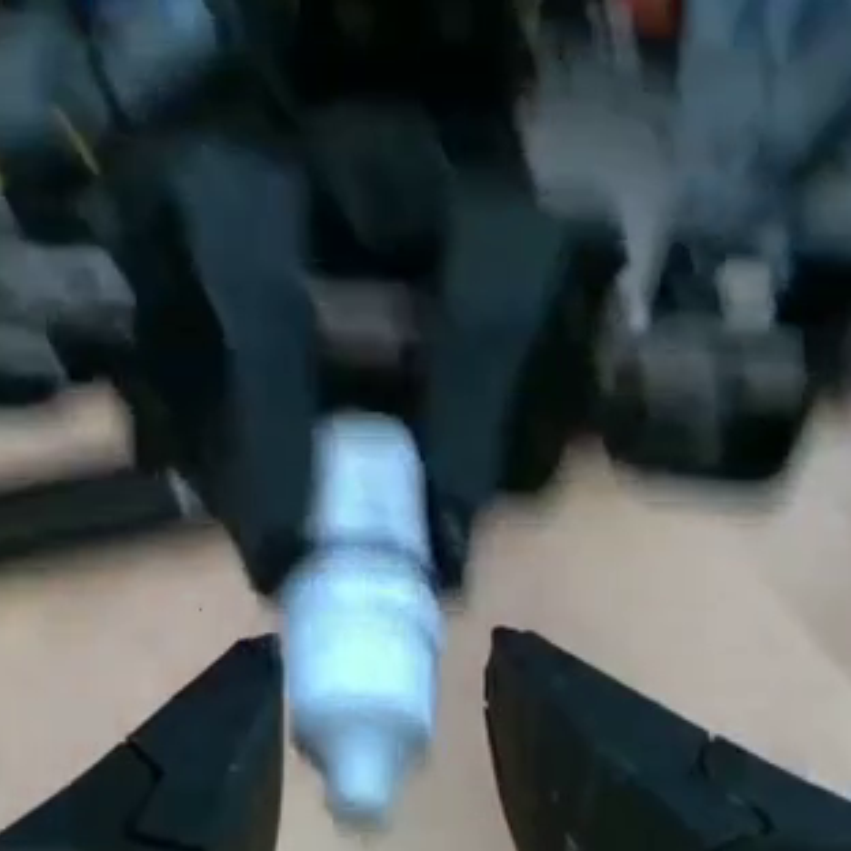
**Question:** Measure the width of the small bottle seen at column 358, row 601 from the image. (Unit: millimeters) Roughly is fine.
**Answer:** 17 mm

